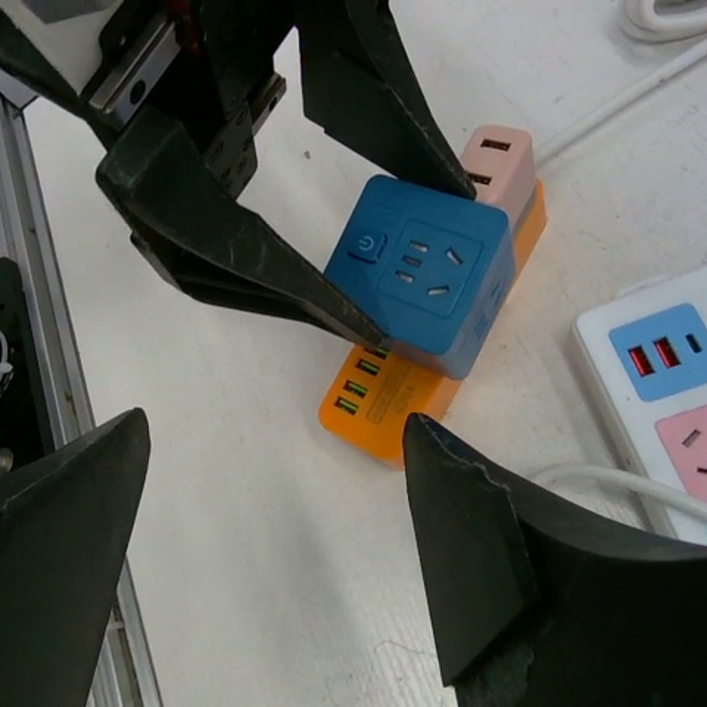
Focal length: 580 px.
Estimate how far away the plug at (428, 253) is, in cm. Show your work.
Actual span ≈ 5.8 cm
Endpoints: (390, 335), (456, 197)
Apparent span = √((456 − 390)² + (335 − 197)²) = 153 px
Distance = focal length × actual span ÷ apparent span = 580 × 5.8 ÷ 153 = 22.0 cm
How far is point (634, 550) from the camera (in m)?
0.065
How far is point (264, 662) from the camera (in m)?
0.290
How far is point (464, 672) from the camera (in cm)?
9.6
